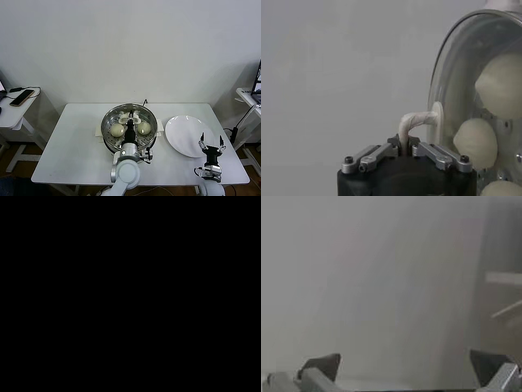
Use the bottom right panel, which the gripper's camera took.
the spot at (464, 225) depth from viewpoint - 69.8 cm
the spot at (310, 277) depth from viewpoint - 59.4 cm
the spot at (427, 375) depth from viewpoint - 68.3 cm
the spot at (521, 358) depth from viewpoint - 77.1 cm
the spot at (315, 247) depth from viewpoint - 59.5 cm
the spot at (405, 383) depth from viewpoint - 66.5 cm
